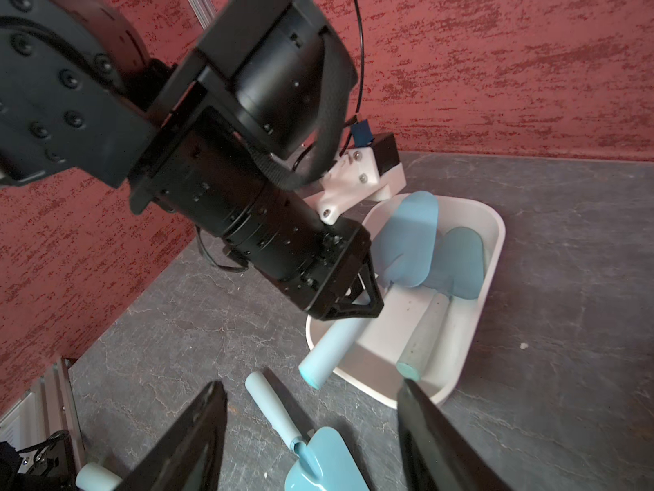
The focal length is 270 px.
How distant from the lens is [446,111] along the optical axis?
50.0cm

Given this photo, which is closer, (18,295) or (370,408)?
(370,408)

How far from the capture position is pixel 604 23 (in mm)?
330

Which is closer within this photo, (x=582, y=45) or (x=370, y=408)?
(x=370, y=408)

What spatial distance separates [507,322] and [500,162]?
10.28 inches

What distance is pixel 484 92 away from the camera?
0.444 m

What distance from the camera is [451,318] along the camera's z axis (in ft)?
1.118

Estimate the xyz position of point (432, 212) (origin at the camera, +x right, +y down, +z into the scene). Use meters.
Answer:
(0.099, -0.030, 0.270)

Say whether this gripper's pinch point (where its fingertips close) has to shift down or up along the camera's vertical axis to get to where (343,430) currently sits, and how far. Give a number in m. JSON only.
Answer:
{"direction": "down", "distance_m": 0.139}

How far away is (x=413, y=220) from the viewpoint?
279 mm

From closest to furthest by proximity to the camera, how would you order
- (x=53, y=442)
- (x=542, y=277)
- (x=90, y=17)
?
(x=90, y=17)
(x=542, y=277)
(x=53, y=442)

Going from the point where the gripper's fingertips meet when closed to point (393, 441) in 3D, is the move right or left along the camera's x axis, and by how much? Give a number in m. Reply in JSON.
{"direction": "right", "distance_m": 0.072}

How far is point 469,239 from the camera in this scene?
365mm

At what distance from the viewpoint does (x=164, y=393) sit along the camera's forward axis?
1.356ft

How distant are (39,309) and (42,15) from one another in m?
0.682

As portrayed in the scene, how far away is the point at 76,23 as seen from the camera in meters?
0.091

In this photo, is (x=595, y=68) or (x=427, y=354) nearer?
(x=427, y=354)

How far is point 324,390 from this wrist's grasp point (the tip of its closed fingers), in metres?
0.268

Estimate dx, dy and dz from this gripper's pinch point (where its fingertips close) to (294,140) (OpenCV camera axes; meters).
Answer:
(-0.011, -0.102, 0.051)

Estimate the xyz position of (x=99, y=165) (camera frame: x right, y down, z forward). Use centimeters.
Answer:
(-10.0, -3.3, 11.2)

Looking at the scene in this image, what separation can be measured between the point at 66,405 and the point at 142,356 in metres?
0.163

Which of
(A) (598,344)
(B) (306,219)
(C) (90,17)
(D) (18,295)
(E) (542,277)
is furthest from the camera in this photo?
(D) (18,295)

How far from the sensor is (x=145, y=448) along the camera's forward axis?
37.0 cm

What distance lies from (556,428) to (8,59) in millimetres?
406

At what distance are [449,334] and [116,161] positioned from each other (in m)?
0.344

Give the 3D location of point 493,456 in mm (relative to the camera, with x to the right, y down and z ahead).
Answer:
(144, 172, 256)

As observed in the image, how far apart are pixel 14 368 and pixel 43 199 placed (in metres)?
0.327
